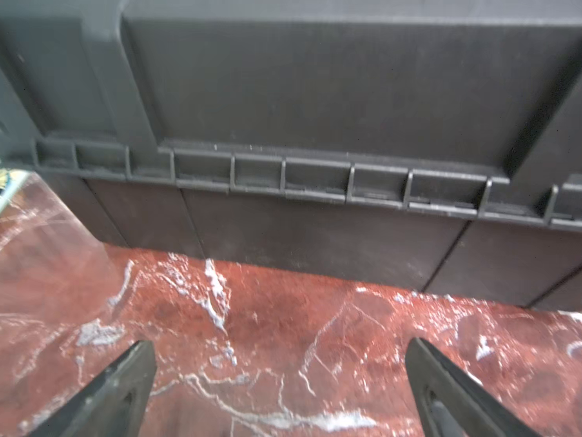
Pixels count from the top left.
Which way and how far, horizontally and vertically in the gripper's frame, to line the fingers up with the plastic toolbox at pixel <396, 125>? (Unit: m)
right 0.049 metres and up 0.064 metres
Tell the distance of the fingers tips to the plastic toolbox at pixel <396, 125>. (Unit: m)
0.095 metres
